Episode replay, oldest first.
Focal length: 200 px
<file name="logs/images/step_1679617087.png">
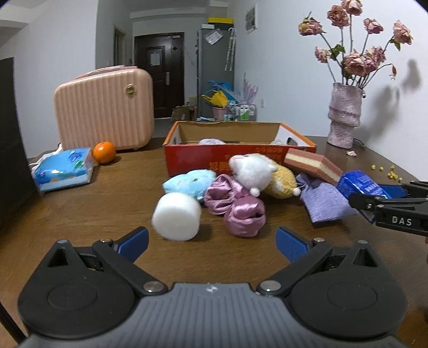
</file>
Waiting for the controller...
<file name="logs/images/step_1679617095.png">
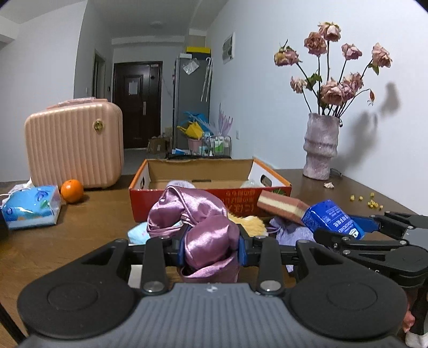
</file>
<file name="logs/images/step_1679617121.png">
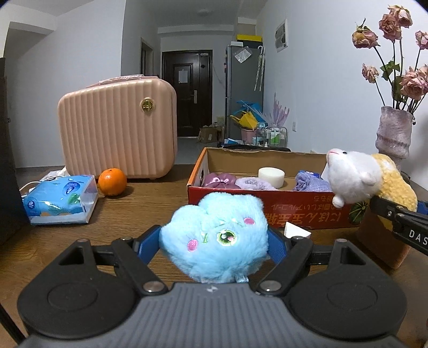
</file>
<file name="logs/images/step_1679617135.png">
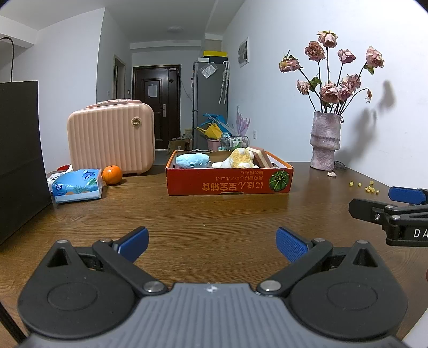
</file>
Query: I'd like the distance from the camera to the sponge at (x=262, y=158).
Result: 54 centimeters
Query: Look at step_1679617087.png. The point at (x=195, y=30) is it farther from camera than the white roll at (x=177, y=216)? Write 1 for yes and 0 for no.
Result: 1
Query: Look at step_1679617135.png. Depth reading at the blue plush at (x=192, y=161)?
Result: 50 centimeters
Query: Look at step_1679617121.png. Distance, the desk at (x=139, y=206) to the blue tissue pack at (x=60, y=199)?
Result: 15 centimeters
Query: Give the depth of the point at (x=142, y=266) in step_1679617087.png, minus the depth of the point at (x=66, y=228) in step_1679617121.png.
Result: -6 centimeters
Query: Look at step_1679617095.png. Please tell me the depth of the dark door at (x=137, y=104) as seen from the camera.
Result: 426 centimeters
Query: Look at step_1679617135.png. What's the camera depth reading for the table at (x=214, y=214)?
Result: 41 centimeters
